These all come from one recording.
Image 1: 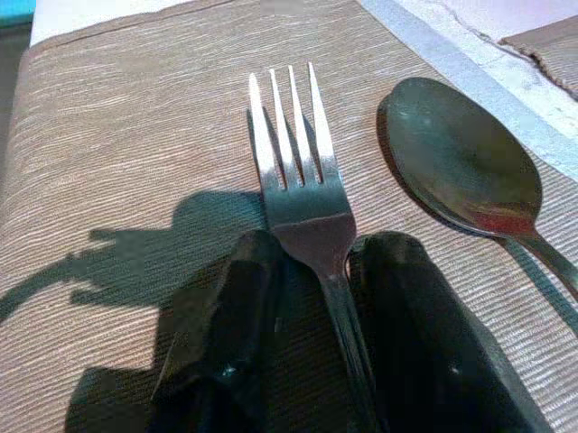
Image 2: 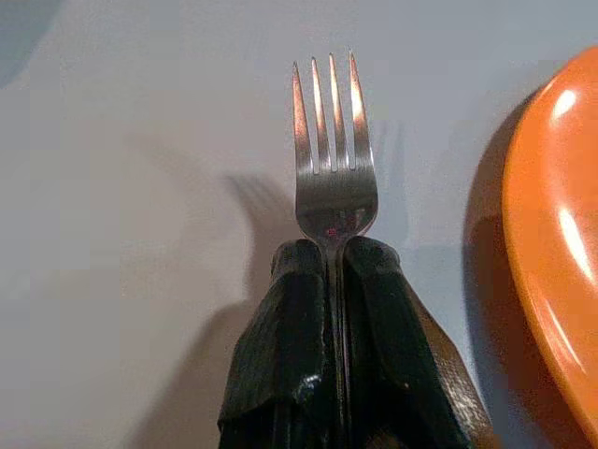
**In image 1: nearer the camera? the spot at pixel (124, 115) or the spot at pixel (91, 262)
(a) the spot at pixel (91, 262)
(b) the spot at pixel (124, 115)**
a

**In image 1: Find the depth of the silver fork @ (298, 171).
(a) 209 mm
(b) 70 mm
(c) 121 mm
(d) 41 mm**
c

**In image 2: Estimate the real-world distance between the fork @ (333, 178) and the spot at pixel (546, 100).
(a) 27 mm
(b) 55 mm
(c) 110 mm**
c

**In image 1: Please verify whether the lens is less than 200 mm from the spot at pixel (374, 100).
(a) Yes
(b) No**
a

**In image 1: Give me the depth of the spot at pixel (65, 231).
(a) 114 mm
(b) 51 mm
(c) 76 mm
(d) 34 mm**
a

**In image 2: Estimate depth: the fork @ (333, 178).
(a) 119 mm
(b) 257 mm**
a

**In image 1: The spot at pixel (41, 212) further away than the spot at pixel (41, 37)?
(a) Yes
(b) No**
b

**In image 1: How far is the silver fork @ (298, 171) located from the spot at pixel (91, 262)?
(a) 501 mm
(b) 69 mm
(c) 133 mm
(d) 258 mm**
b

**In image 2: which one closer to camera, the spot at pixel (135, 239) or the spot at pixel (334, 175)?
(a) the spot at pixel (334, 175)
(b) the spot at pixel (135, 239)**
a

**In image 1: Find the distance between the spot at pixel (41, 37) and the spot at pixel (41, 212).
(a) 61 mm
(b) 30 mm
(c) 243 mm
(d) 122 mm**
d

